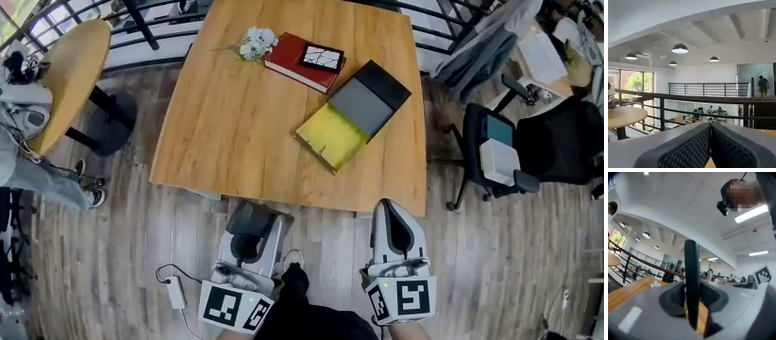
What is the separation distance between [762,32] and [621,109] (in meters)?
6.22

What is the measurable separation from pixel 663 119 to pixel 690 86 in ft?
17.96

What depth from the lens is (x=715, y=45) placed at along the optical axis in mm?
6859

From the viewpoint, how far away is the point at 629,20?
7.794 ft

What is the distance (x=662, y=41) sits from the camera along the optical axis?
641.6 centimetres

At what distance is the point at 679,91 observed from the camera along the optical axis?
7644 mm

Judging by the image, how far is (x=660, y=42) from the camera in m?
6.51

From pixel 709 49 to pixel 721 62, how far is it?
3.591 ft

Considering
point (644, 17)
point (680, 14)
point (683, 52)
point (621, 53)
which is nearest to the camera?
point (680, 14)

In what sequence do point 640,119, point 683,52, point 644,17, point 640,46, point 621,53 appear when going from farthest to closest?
point 640,46, point 621,53, point 683,52, point 644,17, point 640,119

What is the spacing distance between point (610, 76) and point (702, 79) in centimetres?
516.5

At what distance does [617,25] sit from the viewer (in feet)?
8.75

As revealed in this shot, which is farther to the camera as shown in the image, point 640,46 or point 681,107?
point 681,107

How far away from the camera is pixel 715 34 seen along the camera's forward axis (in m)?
5.73

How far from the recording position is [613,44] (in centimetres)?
289.2

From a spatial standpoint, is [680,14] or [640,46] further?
[640,46]

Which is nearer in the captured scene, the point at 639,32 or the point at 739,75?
the point at 639,32

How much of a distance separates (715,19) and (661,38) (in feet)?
10.26

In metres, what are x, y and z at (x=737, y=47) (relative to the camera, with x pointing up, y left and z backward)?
(2.071, -2.585, -6.338)

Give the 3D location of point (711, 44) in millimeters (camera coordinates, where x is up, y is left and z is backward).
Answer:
(2304, -1129, -6658)

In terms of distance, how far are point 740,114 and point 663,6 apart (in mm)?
6337

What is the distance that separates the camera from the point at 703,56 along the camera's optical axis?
7.21 meters

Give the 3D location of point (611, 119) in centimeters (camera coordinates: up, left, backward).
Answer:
(-42.8, 92.1, -129.5)
